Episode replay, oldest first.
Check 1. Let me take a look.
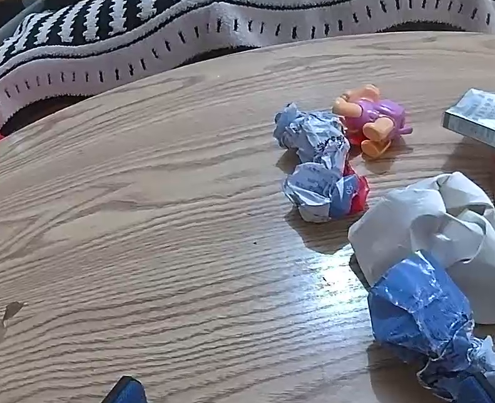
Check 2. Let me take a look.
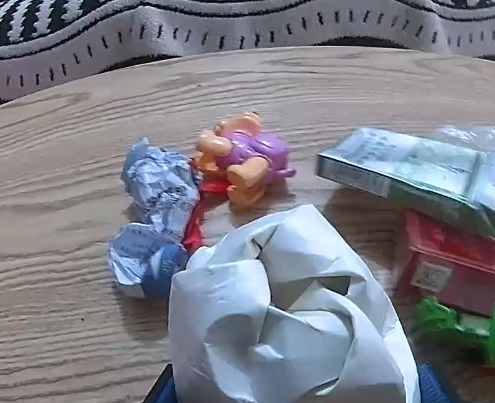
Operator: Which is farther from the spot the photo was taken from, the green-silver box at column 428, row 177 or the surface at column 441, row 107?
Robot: The surface at column 441, row 107.
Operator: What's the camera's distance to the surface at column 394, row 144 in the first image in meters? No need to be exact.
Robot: 0.25 m.
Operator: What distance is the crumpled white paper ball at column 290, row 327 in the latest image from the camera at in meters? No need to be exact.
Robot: 0.08 m.
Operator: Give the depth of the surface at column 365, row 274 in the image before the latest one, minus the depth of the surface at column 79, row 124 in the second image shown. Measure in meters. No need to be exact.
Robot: -0.11 m.
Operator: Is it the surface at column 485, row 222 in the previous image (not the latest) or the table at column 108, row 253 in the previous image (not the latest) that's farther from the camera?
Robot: The table at column 108, row 253 in the previous image (not the latest).
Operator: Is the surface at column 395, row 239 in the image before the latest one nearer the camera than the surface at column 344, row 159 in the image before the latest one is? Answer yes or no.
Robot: Yes.
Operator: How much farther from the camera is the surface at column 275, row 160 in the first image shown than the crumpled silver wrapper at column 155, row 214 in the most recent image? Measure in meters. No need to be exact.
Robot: 0.10 m.
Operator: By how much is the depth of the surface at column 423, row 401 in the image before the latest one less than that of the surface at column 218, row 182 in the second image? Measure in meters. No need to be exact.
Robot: 0.07 m.
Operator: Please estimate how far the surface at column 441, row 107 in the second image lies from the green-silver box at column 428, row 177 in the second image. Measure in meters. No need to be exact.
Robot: 0.16 m.
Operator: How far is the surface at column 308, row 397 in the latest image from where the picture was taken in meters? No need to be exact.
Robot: 0.07 m.
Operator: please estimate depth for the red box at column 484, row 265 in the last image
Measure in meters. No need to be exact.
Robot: 0.14 m.
